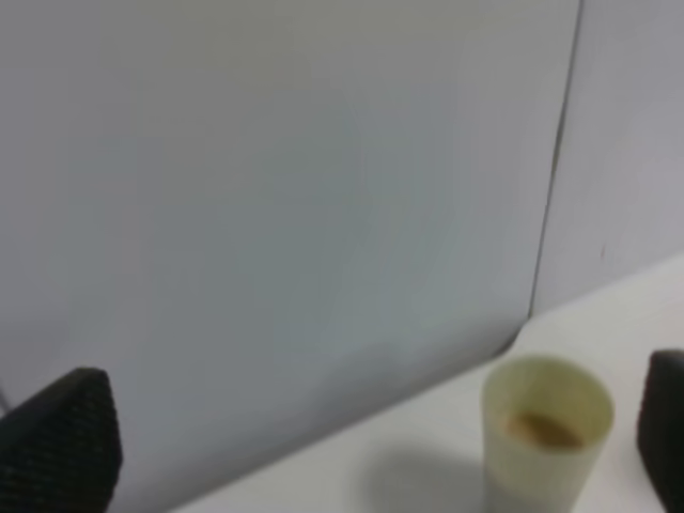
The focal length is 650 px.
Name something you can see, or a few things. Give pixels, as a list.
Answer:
- tumbler [544, 444]

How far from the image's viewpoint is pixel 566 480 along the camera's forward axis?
0.41 m
